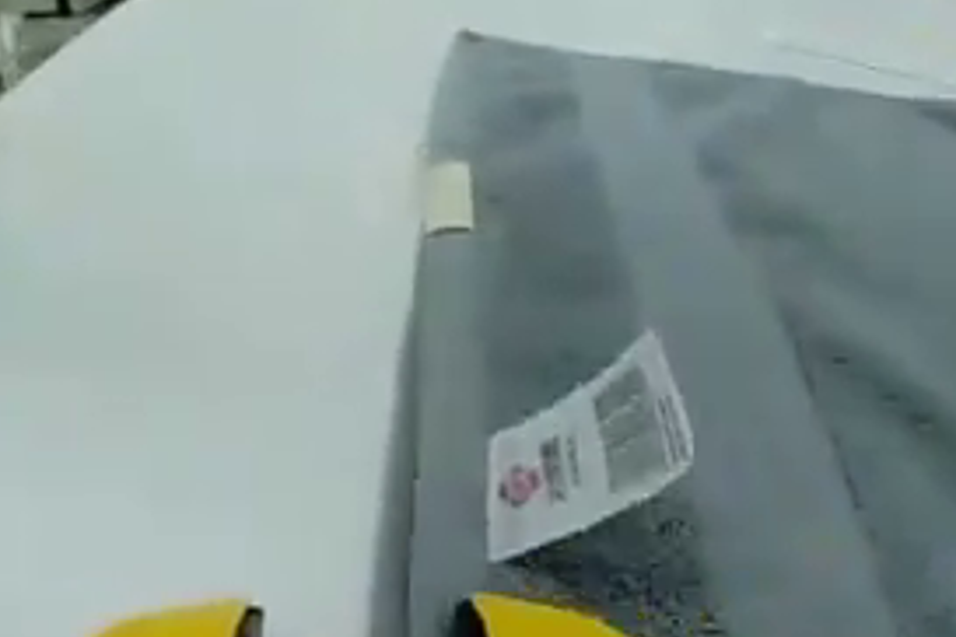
> Seen from the wrist camera, is moving the small pale cream tag toward the grey towel at (835, 365) a move to the right or to the left?
Options: right | left
right
> Against the small pale cream tag, is the white label positioned right or left in this shot?
Options: left | right
right
> depth check: moving the white label to the small pale cream tag, does it go closer to the camera or farther from it?
Options: closer | farther
farther
> To get to the grey towel at (835, 365), what vertical direction in the photo does the small pale cream tag need to move in?
Options: down | up
down
> Image-space vertical direction needed to move the small pale cream tag onto the white label: up or down?
Options: down | up
down
